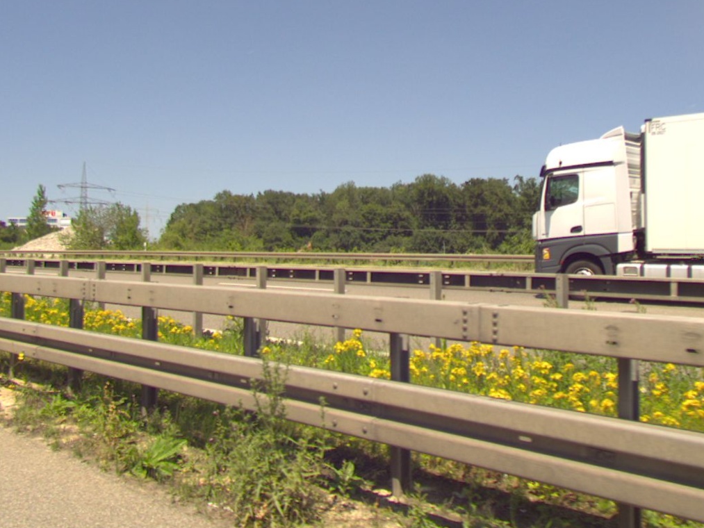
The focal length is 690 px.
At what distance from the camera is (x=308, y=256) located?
38156 millimetres

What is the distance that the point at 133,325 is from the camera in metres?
10.1

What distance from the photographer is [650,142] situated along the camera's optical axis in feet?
49.1

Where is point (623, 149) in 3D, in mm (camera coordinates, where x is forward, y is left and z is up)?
(15477, -6170, 2537)

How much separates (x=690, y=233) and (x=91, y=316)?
38.8 feet

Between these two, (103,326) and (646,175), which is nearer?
(103,326)

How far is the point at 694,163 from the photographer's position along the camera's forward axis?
1436cm

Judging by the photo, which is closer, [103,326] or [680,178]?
[103,326]

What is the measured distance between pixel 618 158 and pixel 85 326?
11.7m

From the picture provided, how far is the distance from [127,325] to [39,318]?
1226 millimetres

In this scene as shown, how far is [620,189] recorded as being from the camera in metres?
15.1

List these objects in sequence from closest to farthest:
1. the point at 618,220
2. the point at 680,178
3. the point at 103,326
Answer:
the point at 103,326 → the point at 680,178 → the point at 618,220

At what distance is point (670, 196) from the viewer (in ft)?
48.2

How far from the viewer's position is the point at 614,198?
15.6 meters

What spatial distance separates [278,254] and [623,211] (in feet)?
104

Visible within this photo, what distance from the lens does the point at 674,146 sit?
14608mm

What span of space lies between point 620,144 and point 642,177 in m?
0.95

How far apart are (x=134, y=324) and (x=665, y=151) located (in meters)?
11.3

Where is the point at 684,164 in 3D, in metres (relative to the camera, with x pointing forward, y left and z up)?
(14.48, -7.07, 2.08)

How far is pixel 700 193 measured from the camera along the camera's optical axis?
46.9 feet

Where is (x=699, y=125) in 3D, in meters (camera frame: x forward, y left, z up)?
(14.27, -7.31, 2.84)

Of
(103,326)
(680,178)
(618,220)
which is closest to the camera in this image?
(103,326)

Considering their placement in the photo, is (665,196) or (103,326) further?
(665,196)
